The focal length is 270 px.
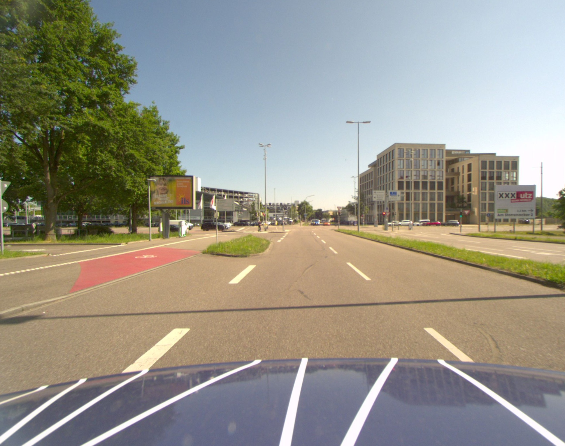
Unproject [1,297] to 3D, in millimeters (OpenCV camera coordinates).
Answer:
(-6491, 1742, 6773)

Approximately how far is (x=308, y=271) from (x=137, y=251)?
1121 centimetres

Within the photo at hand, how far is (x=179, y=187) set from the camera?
75.3ft

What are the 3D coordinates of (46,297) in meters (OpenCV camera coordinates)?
(-5.52, 1.76, 6.78)

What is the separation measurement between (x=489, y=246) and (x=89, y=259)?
74.7ft

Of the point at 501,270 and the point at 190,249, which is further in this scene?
the point at 190,249

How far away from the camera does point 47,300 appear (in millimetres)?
6493

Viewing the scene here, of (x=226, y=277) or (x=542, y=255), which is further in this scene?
(x=542, y=255)

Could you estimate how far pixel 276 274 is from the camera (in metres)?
8.56

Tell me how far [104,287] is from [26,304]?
1693 millimetres

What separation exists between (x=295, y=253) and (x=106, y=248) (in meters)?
11.2

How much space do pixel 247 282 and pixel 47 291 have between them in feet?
16.5

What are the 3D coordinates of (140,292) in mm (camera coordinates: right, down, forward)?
(-3597, 1775, 7140)

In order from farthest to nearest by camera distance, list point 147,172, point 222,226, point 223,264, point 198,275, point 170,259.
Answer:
point 222,226
point 147,172
point 170,259
point 223,264
point 198,275

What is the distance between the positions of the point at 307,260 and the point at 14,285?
8973mm

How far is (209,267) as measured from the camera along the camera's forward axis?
10.5 metres

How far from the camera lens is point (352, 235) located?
26984 mm

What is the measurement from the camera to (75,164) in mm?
24368

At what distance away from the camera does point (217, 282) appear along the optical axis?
781 centimetres

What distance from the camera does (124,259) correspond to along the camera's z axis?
12.9 metres

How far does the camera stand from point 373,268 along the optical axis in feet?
28.9

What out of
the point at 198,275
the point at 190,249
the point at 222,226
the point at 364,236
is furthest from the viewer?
the point at 222,226

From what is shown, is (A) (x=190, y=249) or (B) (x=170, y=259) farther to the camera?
(A) (x=190, y=249)
